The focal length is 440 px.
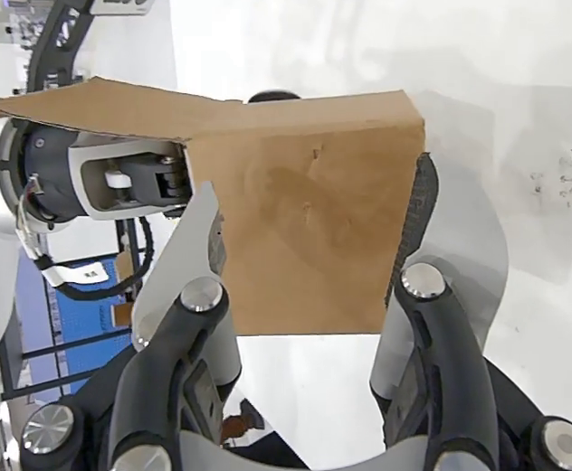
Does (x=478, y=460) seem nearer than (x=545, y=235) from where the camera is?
Yes

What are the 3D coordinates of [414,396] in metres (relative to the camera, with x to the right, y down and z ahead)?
(0.021, 0.028, 0.076)

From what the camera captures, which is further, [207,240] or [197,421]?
[207,240]

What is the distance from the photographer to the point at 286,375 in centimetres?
46.4

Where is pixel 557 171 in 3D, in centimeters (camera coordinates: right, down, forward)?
(10.9, -2.5, 16.8)

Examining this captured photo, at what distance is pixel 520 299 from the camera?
0.197 meters

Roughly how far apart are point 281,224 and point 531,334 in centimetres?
13.6

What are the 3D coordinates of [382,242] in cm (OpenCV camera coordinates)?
(2.7, 0.3, 13.3)

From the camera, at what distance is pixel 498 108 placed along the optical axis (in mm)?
187

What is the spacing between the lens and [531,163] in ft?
0.585

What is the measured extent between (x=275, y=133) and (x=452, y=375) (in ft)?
0.269

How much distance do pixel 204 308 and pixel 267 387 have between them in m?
0.455

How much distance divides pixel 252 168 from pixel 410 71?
0.146m

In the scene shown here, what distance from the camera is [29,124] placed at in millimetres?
223

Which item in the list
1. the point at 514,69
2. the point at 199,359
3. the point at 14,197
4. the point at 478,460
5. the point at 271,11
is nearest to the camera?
the point at 478,460

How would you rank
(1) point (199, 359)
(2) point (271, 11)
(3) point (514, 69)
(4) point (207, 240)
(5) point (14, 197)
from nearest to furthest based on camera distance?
(1) point (199, 359) < (4) point (207, 240) < (3) point (514, 69) < (5) point (14, 197) < (2) point (271, 11)

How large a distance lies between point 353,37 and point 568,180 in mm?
169

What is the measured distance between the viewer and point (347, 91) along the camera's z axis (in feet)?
0.955

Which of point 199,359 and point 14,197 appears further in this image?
point 14,197

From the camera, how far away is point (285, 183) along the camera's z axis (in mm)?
130

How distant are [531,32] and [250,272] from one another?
0.150 meters

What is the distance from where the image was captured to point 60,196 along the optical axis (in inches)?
8.73

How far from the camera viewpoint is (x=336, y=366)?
37.2 centimetres
